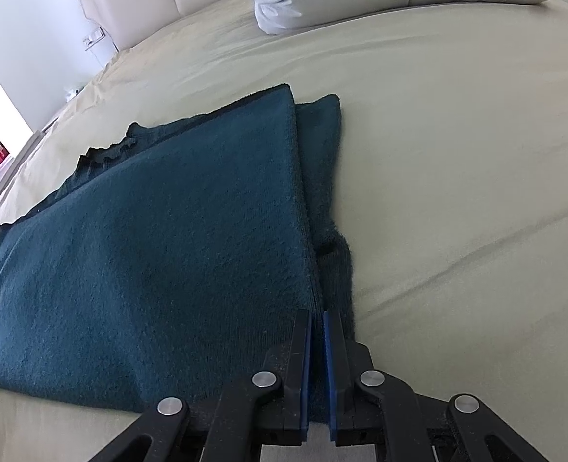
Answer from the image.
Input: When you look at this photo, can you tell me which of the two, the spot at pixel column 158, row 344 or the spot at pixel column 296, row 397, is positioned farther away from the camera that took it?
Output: the spot at pixel column 158, row 344
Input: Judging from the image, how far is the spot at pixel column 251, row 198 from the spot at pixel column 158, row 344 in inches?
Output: about 3.9 inches
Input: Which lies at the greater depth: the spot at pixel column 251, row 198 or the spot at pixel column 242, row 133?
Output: the spot at pixel column 242, row 133
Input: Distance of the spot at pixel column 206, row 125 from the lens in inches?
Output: about 10.0 inches
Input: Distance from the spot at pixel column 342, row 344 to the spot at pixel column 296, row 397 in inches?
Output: about 1.1 inches
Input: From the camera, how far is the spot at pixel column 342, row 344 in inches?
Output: about 3.6 inches
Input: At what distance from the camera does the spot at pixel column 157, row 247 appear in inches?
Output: about 7.0 inches
